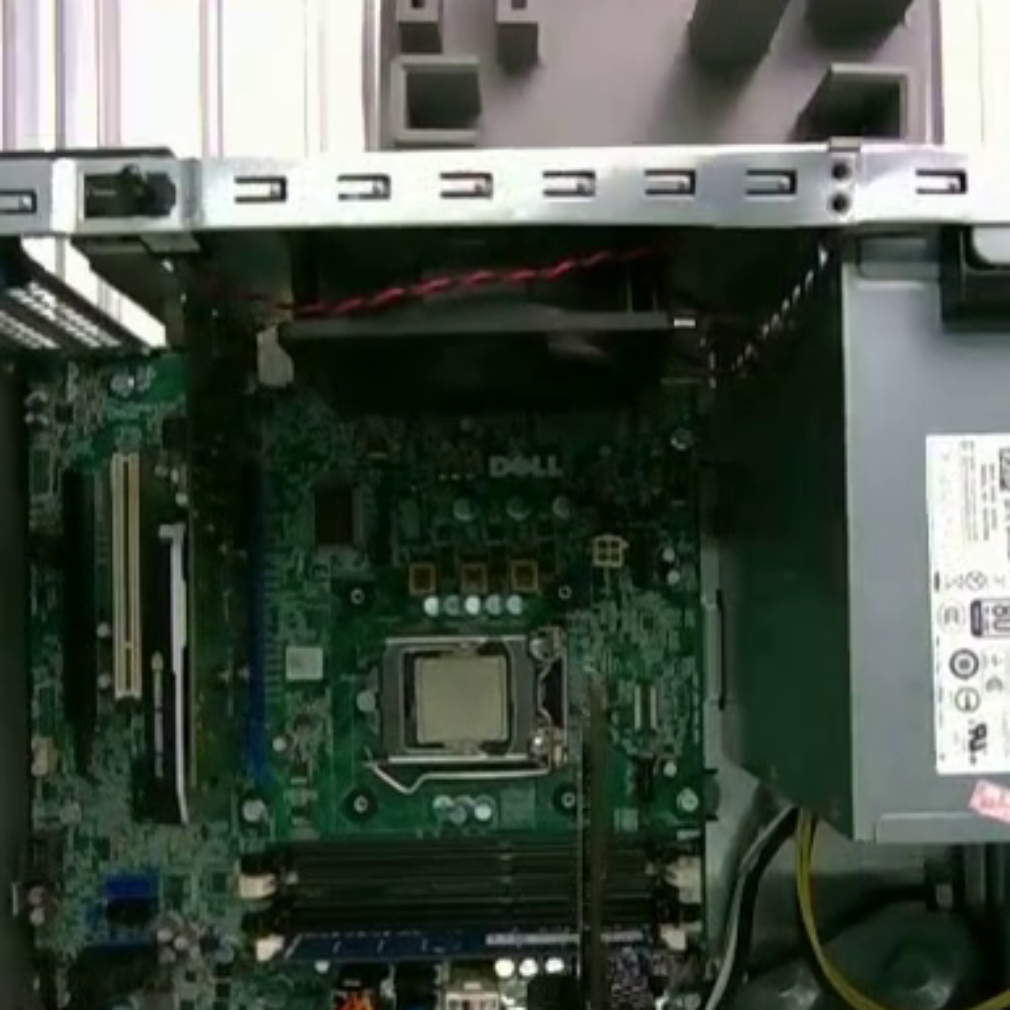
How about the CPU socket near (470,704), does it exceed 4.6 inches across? no
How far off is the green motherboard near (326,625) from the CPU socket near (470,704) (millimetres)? Around 60 millimetres.
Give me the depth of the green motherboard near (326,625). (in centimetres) 37.6 centimetres or so.
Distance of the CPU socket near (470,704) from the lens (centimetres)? Estimated at 37.1 centimetres.
